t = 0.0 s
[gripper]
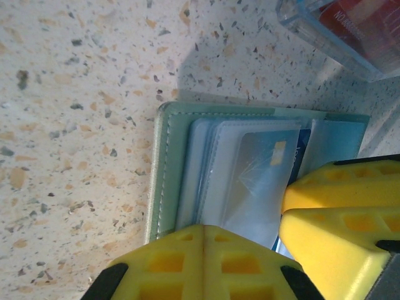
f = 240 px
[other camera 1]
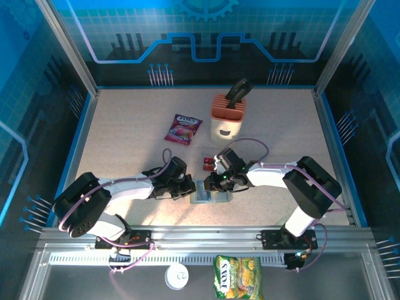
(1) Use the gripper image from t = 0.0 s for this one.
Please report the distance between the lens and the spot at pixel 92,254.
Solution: 8.1 centimeters.
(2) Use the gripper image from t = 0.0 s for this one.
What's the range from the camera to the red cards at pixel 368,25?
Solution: 10.1 centimeters.
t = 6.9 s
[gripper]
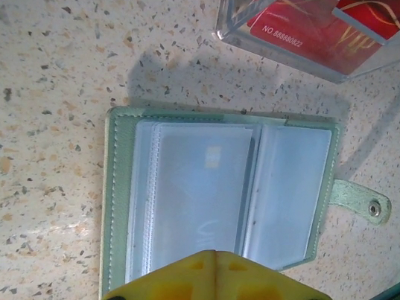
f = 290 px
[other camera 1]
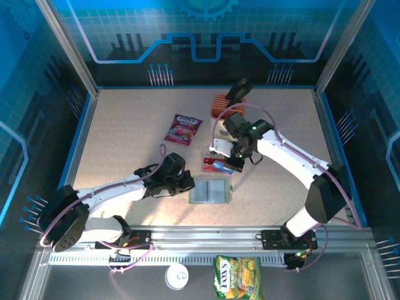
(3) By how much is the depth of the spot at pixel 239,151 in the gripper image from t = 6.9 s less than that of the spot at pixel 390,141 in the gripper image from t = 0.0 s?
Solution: 7.8 centimeters.
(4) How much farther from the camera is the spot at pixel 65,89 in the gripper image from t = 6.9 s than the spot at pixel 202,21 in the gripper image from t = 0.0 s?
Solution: 3.2 centimeters.
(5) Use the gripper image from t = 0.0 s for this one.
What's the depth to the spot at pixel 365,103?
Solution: 16.6 centimeters.
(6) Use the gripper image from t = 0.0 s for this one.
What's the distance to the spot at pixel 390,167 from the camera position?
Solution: 11.8 centimeters.
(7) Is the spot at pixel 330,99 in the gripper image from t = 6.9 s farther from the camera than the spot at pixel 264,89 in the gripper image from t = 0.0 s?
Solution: Yes.
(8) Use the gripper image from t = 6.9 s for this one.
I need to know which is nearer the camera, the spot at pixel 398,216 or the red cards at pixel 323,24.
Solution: The red cards at pixel 323,24.
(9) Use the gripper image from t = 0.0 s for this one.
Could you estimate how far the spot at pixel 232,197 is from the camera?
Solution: 9.7 centimeters.
